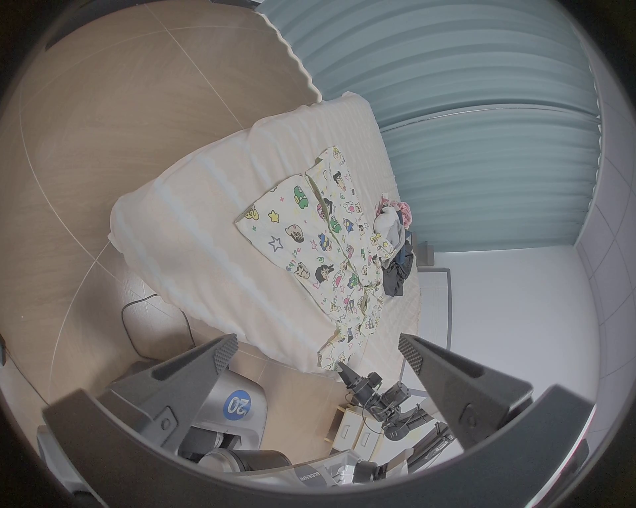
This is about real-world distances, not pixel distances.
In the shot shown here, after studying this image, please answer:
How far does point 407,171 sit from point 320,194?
1547mm

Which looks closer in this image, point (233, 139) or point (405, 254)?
point (233, 139)

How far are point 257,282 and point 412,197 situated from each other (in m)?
1.928

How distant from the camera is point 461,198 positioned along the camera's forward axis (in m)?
1.408

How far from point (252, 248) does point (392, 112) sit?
1.633 metres

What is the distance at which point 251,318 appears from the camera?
0.253 m

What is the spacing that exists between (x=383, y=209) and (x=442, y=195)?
4.248 ft

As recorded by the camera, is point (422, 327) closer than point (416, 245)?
Yes

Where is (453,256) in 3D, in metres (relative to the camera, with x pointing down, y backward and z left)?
(0.033, -1.895, -1.773)

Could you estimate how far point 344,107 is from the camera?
619mm

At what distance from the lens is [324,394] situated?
112.0cm

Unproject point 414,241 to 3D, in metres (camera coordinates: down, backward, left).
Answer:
(-0.160, -2.046, -1.251)

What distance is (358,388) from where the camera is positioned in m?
0.387

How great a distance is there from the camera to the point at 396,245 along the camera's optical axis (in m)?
0.767

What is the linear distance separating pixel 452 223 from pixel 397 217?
1508 mm

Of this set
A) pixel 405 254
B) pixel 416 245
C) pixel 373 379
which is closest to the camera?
pixel 373 379

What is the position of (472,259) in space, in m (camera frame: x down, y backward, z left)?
(0.066, -1.727, -1.953)

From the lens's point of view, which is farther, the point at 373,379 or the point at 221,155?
the point at 373,379

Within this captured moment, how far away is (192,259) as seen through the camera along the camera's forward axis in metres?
0.185

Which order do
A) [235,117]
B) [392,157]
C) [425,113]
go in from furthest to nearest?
[392,157]
[425,113]
[235,117]

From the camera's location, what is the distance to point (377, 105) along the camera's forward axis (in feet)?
3.661

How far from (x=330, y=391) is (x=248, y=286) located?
1.461 meters

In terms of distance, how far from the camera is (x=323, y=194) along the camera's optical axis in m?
0.391
